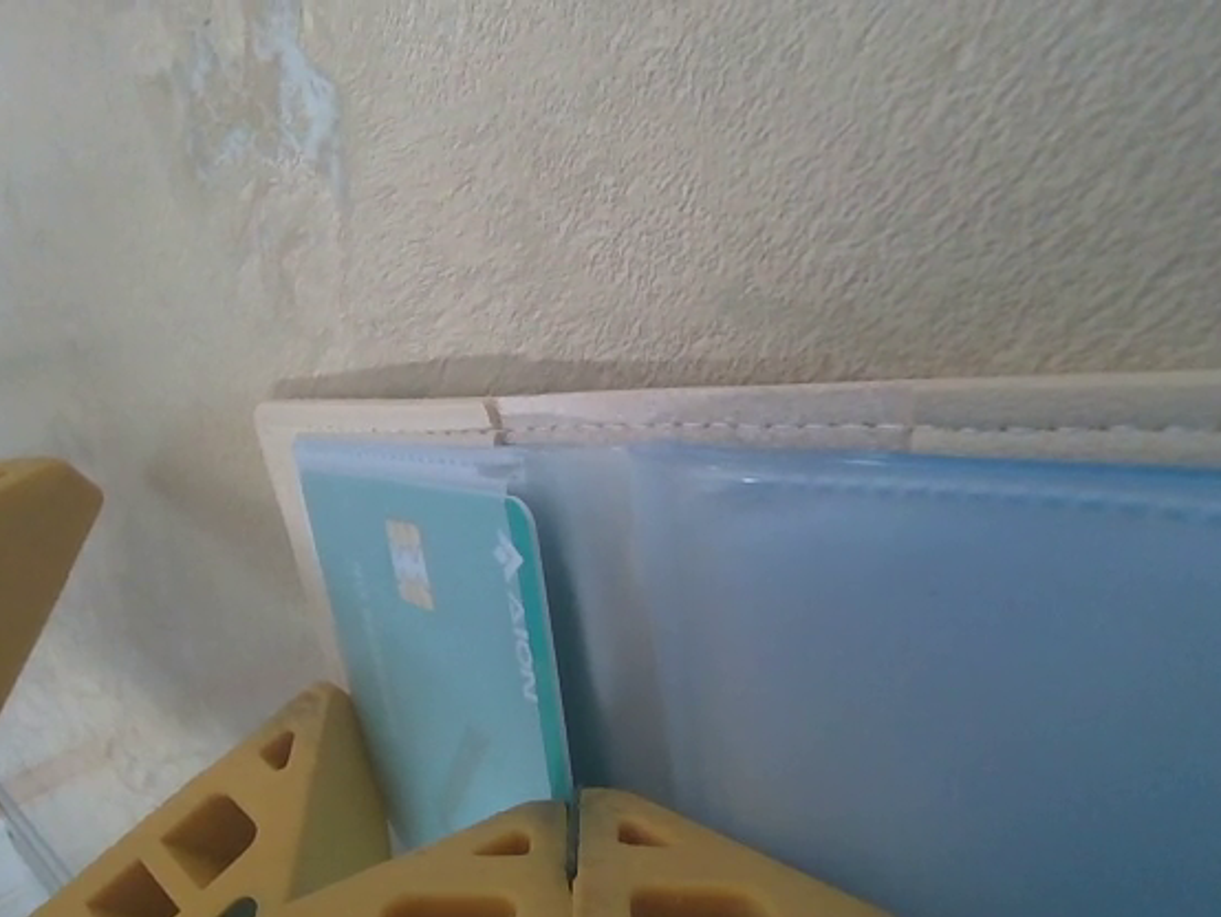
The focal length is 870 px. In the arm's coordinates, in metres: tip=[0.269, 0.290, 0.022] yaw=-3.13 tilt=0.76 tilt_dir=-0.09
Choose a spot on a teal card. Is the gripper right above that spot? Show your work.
Teal card: pixel (450, 662)
Spot straight below the gripper: (638, 791)
Error right in the image ~ -0.027 m
Error up in the image ~ 0.008 m
Image right, in the arm's axes = (cos(yaw), sin(yaw)) = (cos(-3.13), sin(-3.13)) = (-1.000, -0.012)
Image up, in the arm's axes = (-sin(yaw), cos(yaw)) = (0.012, -1.000)
Move = error right * image right + error up * image up = -0.027 * (-1.000, -0.012) + 0.008 * (0.012, -1.000) = (0.027, -0.008) m
Target = tip + move = (0.269, 0.290) + (0.027, -0.008) = (0.296, 0.282) m
Length of the move = sqrt(0.027**2 + (-0.008)**2) = 0.028 m
Lined up (within 0.02 m)? 0.028 >= 0.02, so no
